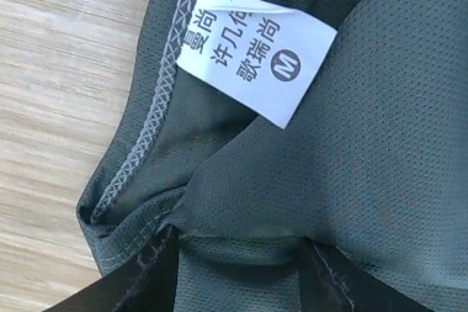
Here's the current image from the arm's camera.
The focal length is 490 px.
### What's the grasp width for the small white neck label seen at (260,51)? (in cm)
roughly 3 centimeters

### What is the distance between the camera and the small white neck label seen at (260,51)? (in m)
About 0.12 meters from the camera.

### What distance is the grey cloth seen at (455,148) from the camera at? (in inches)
That's 5 inches.

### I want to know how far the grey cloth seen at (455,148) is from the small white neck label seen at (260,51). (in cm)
My estimate is 6 centimeters.

